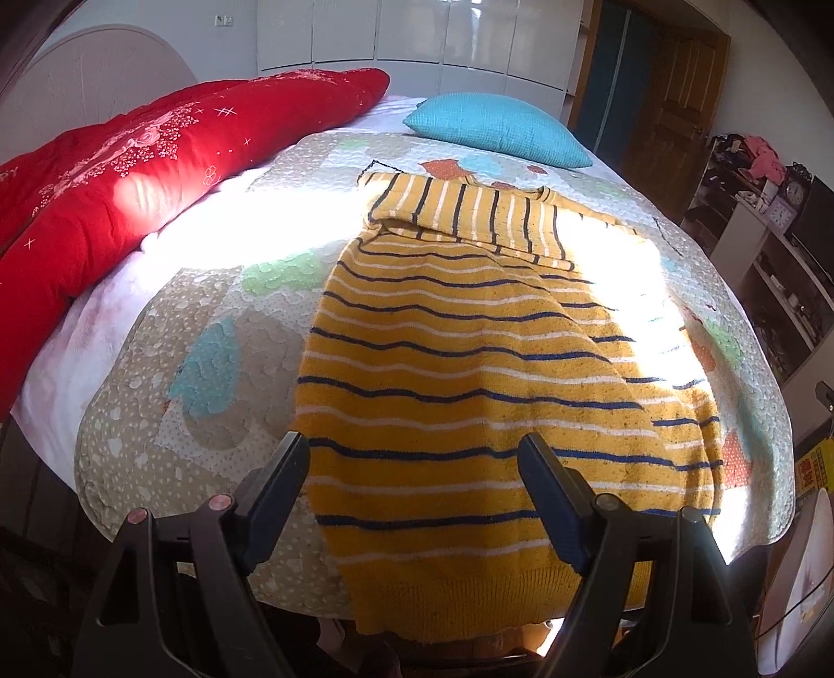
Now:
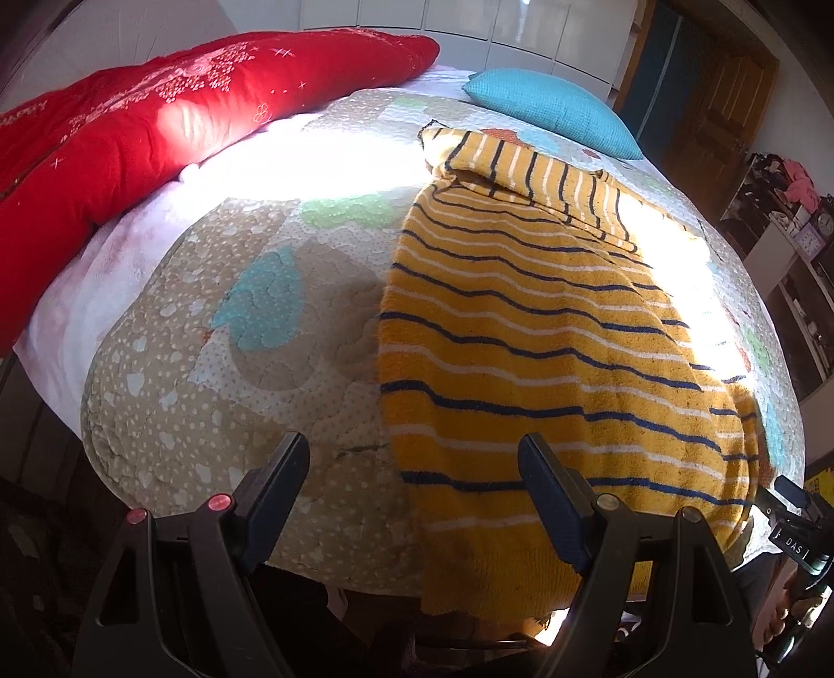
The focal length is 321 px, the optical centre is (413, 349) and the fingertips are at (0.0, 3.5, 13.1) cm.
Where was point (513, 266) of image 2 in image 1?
[431, 312]
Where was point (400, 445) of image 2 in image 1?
[310, 493]
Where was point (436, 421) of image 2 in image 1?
[340, 472]
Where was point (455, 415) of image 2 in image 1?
[362, 464]
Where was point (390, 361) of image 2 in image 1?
[303, 421]
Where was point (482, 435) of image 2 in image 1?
[388, 481]
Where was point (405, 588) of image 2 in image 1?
[350, 613]
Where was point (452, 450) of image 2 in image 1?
[359, 495]
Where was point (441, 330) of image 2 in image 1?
[351, 387]
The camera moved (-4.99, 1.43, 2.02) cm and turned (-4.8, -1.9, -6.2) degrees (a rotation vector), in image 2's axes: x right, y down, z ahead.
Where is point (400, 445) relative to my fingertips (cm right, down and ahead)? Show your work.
Match in image 1: (310, 493)
Lens distortion: too large to triangulate
Estimated depth ≈ 13.7 cm
Right of the camera = (x - centre x) × depth / focal length = (400 - 413) × 13.7 / 321 = -0.6 cm
Down from the camera = (y - centre y) × depth / focal length = (445 - 349) × 13.7 / 321 = 4.1 cm
From the fingertips = (right, down, depth) - fingertips = (-0.6, 4.1, 13.7) - (0.0, 3.5, 13.1) = (-0.6, 0.6, 0.6) cm
If I closed now, would that point be between the fingertips? yes
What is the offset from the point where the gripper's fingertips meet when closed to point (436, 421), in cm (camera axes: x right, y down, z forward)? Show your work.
Match in image 1: (340, 472)
Lens distortion: small
Corrected for the turn = (340, 472) rotated by (4.8, 1.9, 6.2) degrees = (342, 434)
Disparity in x = 342 - 436 = -94 px
Pixels from centre = 342 - 413 = -71 px
Depth = (focal length × move right - pixels from centre × move ahead) / disparity = (321 × (-4.99) - (-71) × 2.02) / (-94) = (-1601.79 - (-143.42)) / (-94) = -1458.37 / (-94) = 15.5 cm
Right of the camera = (x - centre x) × depth / focal length = (436 - 413) × 15.5 / 321 = 1.1 cm
Down from the camera = (y - centre y) × depth / focal length = (421 - 349) × 15.5 / 321 = 3.5 cm
From the fingertips = (right, down, depth) - fingertips = (1.1, 3.5, 15.5) - (0.0, 3.5, 13.1) = (1.1, 0.0, 2.4) cm
If I closed now, would that point be between the fingertips? no
